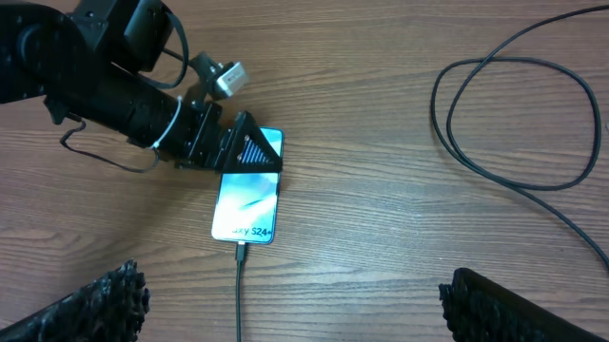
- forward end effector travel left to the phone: 28.4 cm
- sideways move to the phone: left by 7.2 cm
